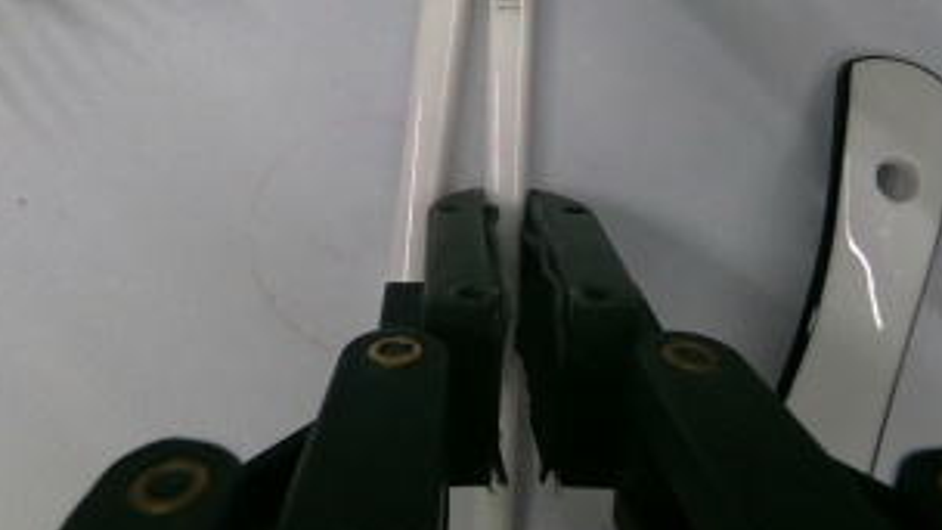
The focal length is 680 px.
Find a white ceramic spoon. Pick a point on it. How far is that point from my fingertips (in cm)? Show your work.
Where the fingertips would meet: pixel (489, 235), depth ≈ 11.2 cm
White ceramic spoon: pixel (872, 243), depth ≈ 9.3 cm
Ahead = object depth - fingertip depth = 9.3 - 11.2 = -1.9 cm
Right of the fingertips ≈ 5.2 cm
Down from the fingertips ≈ 0.0 cm
Distance = √(ahead² + right² + down²) = √((-1.9)² + 5.2² + 0.0²) = 5.5 cm
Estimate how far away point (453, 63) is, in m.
0.108
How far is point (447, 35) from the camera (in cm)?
10.8
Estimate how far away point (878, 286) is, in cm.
9.3
